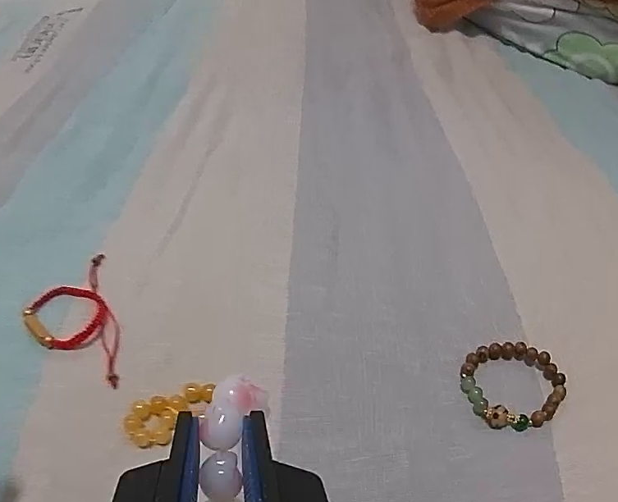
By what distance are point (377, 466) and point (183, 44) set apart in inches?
27.52

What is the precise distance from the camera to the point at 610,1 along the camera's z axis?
566 mm

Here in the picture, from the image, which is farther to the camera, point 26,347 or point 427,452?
point 26,347

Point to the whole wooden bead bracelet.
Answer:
[512,386]

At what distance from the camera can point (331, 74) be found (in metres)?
0.61

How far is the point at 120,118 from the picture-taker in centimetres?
56.2

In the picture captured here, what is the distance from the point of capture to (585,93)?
59.1 cm

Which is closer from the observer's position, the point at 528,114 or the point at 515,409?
the point at 515,409

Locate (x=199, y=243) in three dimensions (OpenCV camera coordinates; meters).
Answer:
(-0.080, -0.006, 0.369)

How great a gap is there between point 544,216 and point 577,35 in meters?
0.43

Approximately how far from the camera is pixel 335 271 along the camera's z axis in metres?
0.34

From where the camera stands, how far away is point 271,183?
42.8 cm

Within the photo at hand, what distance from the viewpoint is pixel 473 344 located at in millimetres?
289

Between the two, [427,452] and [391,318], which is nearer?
[427,452]

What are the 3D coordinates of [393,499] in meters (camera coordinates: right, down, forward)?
(0.044, 0.118, 0.221)

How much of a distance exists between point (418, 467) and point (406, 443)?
15 millimetres

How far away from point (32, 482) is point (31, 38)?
0.95 metres

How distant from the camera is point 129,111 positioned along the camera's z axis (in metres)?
0.57
